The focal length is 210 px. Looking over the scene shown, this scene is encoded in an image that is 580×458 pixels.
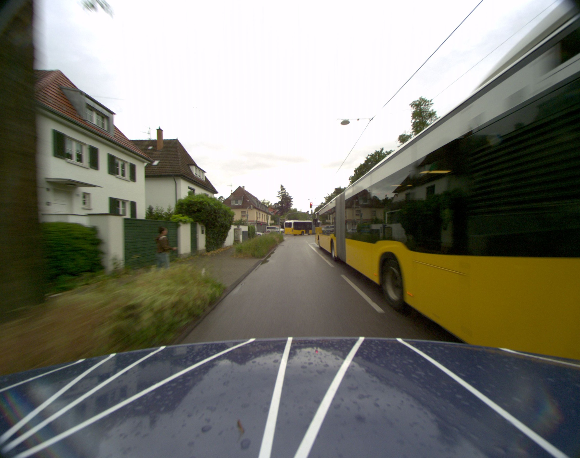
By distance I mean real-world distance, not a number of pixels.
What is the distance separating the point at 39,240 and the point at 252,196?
190 ft

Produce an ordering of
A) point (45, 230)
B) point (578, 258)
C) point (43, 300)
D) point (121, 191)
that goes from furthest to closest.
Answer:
point (121, 191)
point (45, 230)
point (43, 300)
point (578, 258)

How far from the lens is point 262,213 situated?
64487 mm

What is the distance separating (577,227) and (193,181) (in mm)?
26672

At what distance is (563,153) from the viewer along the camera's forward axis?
1.41 m

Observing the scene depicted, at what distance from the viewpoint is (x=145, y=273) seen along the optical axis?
7924mm

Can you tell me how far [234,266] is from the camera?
9.31 meters

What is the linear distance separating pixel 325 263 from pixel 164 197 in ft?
64.4

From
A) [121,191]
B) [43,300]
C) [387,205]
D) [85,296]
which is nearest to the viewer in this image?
[85,296]

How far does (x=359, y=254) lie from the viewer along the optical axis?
552cm

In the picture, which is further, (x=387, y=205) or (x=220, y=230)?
(x=220, y=230)

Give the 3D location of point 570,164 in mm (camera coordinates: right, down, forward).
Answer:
(1840, -425, 1391)

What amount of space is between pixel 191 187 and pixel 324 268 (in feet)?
69.1

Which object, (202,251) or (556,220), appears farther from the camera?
(202,251)

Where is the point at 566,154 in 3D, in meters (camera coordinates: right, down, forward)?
(1.76, -0.47, 1.35)

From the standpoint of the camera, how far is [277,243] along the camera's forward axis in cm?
2070

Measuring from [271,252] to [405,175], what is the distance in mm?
12408

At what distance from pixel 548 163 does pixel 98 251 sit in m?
8.77

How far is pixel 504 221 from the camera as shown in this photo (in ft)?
5.83

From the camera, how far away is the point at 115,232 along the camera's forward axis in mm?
6598

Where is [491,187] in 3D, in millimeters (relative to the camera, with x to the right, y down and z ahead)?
(1767, -361, 1857)

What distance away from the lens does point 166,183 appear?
22947mm
